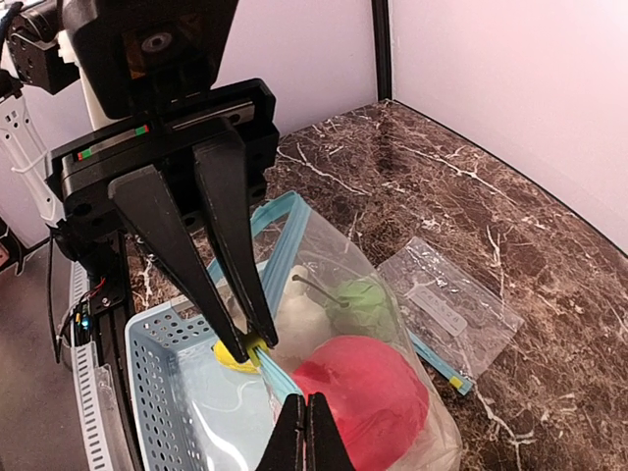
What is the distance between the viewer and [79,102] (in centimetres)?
52.0

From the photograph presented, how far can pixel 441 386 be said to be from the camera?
1.083 ft

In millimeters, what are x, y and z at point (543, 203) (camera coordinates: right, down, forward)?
(417, -57, 486)

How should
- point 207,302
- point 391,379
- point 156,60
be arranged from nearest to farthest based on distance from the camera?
point 156,60
point 207,302
point 391,379

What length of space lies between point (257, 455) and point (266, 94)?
0.337m

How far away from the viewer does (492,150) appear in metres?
0.620

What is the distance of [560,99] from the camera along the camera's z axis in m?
0.418

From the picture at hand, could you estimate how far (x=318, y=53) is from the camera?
2.308 feet

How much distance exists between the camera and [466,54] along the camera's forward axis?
1.827ft

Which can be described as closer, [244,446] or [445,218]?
[244,446]

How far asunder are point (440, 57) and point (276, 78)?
36.7 cm

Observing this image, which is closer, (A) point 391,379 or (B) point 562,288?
(A) point 391,379

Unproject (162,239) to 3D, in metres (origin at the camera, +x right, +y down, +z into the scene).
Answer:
(-0.048, 0.001, 0.107)

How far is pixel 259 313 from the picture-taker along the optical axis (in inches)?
4.62

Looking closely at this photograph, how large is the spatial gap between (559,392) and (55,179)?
48.0 centimetres

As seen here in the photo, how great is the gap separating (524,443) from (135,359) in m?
0.436

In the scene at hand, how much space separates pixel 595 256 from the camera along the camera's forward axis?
1.292 ft
